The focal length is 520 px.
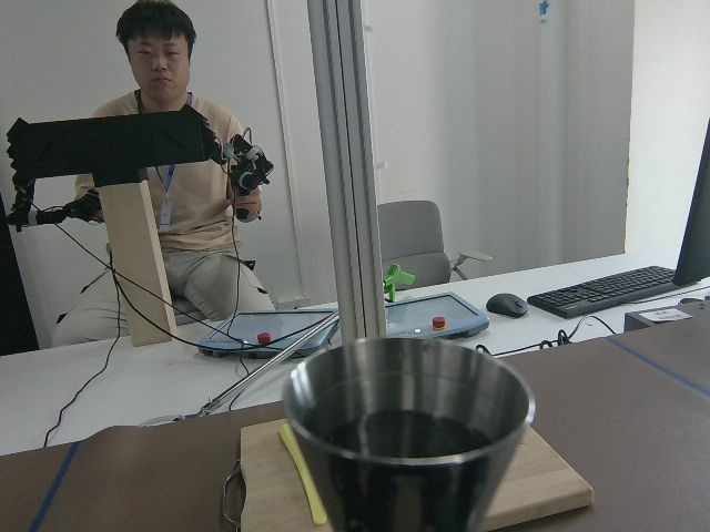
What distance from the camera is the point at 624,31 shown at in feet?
6.988

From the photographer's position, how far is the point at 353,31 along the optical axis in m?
0.618

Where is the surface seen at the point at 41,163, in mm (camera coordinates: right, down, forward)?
(-691, -233, 1132)

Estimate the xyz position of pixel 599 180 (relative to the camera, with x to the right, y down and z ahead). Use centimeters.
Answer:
(112.3, -41.0, 237.3)

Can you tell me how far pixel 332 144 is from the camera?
645 millimetres

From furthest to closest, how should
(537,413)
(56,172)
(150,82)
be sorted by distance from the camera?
(150,82) > (56,172) > (537,413)

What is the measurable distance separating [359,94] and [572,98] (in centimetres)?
214.8

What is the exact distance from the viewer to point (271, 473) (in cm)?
55.3

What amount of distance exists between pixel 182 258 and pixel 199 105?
537 mm

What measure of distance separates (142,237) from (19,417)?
452 millimetres

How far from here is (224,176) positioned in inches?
67.44

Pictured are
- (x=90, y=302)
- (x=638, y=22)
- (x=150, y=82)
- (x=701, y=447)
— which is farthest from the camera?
(x=638, y=22)

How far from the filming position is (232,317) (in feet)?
4.286

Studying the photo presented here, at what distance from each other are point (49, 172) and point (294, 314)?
2.092 ft

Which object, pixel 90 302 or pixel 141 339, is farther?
pixel 90 302

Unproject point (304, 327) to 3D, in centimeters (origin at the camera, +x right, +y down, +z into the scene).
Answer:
(-11.8, 13.6, 119.6)

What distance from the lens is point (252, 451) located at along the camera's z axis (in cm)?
59.7

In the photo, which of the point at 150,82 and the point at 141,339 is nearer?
the point at 141,339

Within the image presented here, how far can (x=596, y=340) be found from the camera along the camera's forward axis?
0.828 m

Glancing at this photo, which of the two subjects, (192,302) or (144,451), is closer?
(144,451)

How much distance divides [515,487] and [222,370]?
2.400ft

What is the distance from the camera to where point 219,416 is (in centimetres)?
71.2

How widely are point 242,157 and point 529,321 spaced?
0.793 m
